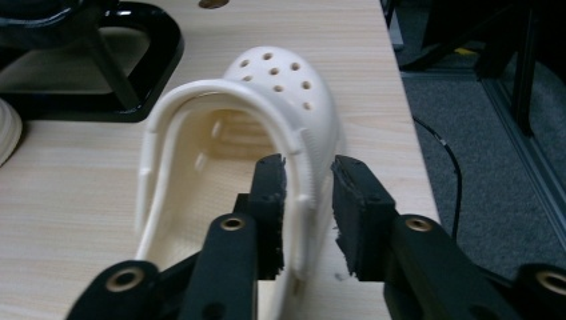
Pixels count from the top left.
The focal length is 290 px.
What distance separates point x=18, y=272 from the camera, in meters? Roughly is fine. Approx. 0.20m.
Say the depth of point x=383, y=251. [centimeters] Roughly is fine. Approx. 8cm.
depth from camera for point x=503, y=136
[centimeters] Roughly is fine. Approx. 102cm.
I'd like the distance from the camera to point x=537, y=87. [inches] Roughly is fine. Approx. 46in.
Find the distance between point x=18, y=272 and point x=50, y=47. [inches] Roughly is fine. Approx. 6in.
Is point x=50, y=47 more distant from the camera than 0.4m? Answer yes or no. No.
